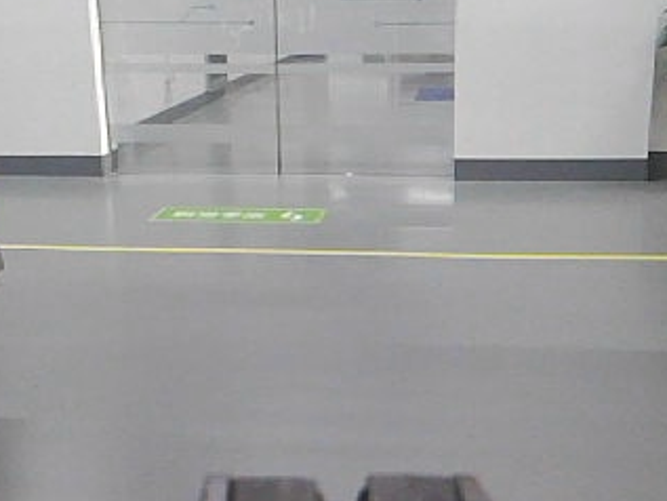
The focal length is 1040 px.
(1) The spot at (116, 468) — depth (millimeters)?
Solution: approximately 2211mm
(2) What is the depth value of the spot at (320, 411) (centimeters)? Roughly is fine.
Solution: approximately 248cm
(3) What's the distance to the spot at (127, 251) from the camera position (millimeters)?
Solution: approximately 3961mm
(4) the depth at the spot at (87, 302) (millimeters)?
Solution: approximately 3360mm
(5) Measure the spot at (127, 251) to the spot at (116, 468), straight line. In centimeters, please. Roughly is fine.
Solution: approximately 184cm
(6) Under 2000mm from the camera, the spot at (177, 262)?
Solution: no
